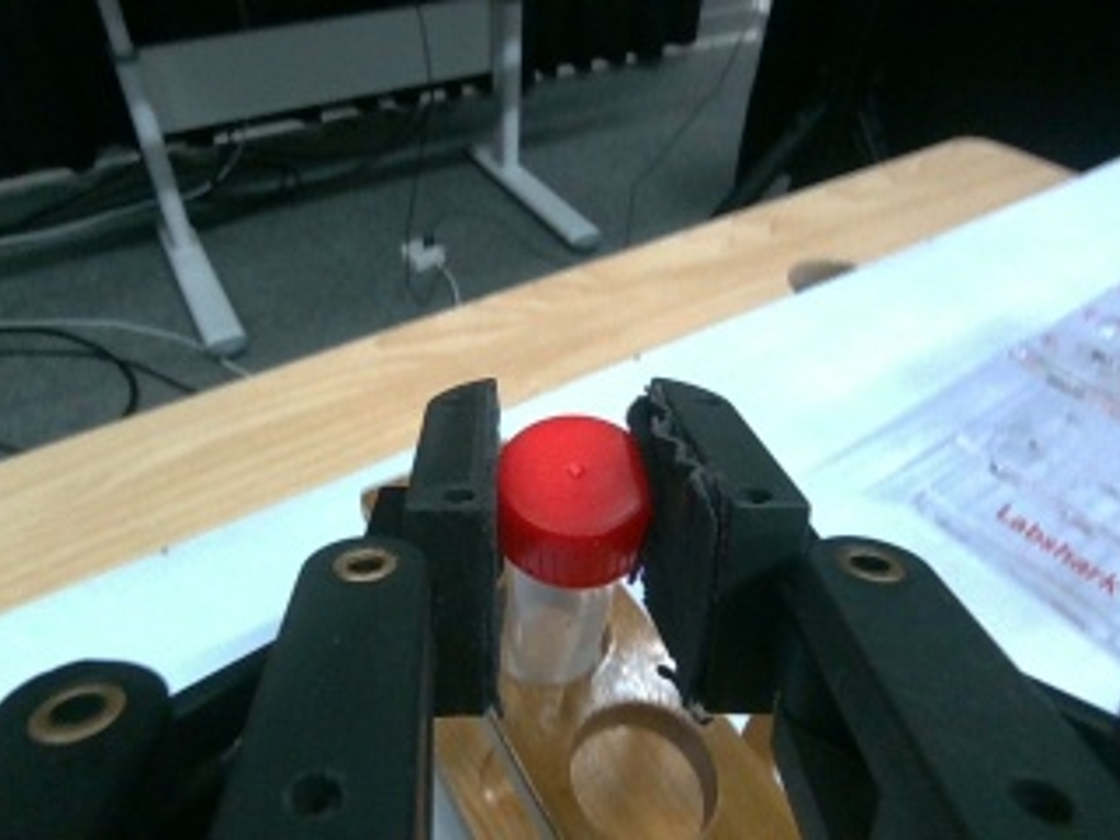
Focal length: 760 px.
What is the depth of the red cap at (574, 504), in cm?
9.0
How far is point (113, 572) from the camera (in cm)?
24.7
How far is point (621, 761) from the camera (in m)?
0.120
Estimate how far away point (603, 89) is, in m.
2.242
